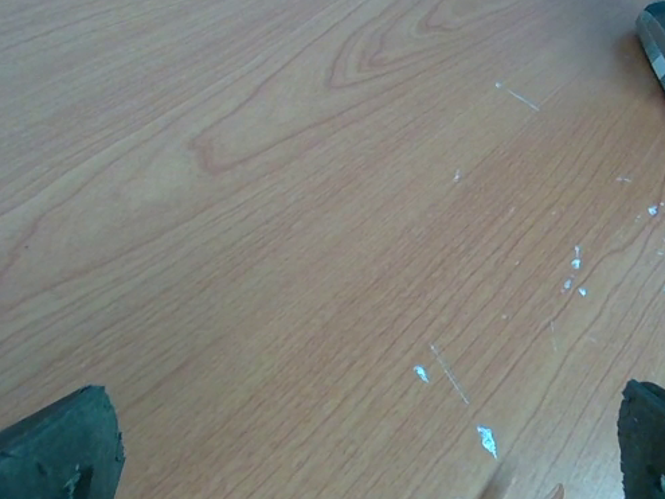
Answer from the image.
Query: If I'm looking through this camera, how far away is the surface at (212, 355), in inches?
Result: It's roughly 8.3 inches from the lens.
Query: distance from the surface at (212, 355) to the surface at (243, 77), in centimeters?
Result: Around 15.3 centimeters.
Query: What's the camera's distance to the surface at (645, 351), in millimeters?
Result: About 261 millimeters from the camera.
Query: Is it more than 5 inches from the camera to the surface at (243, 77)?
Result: Yes.
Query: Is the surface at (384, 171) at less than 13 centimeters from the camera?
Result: No.
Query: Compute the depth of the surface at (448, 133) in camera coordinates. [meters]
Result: Approximately 0.301 meters.
